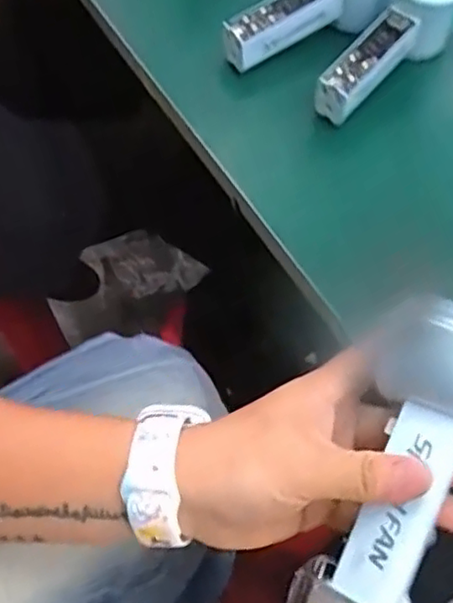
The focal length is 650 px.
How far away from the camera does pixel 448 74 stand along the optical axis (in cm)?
58.2

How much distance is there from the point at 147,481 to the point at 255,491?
2.04 inches

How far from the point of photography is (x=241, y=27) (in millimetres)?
512

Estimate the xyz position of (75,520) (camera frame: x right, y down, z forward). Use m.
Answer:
(-0.074, 0.107, 0.314)

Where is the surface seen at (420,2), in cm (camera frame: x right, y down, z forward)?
(14.7, -22.6, 50.4)

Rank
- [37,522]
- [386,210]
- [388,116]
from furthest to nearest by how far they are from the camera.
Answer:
[386,210], [388,116], [37,522]

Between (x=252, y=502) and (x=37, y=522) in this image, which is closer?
(x=252, y=502)

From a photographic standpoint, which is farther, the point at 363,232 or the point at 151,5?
the point at 363,232

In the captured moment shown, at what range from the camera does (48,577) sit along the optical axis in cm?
37.9

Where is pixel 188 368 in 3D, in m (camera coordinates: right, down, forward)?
(-0.027, 0.047, 0.453)

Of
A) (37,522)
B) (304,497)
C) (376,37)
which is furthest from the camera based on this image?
(376,37)

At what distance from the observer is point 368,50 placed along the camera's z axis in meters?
0.502

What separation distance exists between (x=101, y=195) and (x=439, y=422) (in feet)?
1.599

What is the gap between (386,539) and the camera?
297 mm

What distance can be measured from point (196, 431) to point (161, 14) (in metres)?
0.473

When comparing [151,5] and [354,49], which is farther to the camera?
[151,5]

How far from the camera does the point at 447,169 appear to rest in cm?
65.4

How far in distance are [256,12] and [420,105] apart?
18.0cm

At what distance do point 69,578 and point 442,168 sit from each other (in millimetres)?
506

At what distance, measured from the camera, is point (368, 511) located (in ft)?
0.999

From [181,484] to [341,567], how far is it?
3.45 inches

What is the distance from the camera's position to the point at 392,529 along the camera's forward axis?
0.296 meters

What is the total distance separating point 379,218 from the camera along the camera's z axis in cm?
69.0
